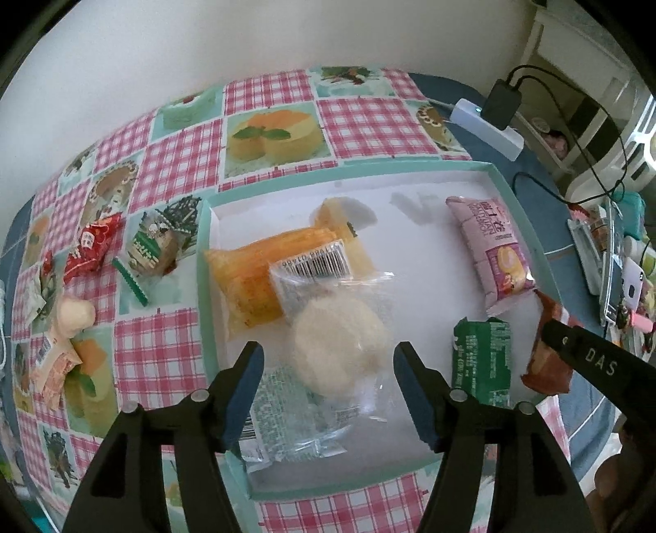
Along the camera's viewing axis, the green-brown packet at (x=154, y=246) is 18.3 centimeters out.
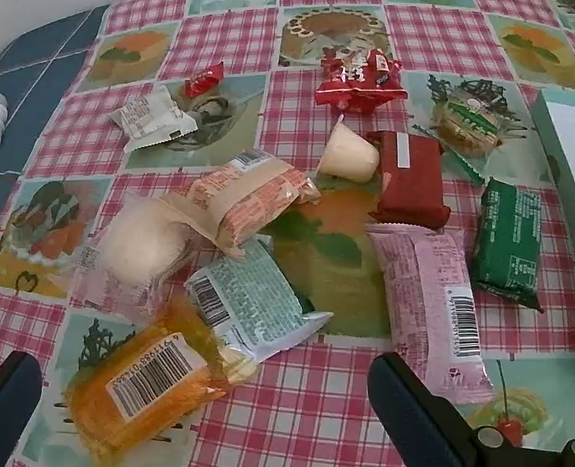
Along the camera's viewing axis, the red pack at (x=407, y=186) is 24.0 centimeters out.
